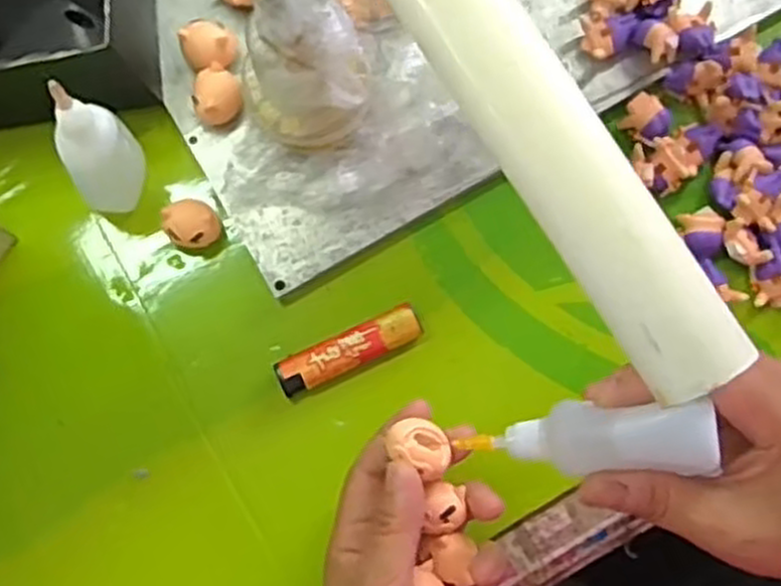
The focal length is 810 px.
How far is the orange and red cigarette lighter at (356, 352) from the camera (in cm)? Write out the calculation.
Opposite edges: (279, 383), (418, 320)
True size ≈ 8.3 cm
Size in pixels = √((418 − 279)² + (383 − 320)²) = 153 px
Distance = focal length × true size / size in pixels = 810 × 8.3 / 153 = 43.9 cm
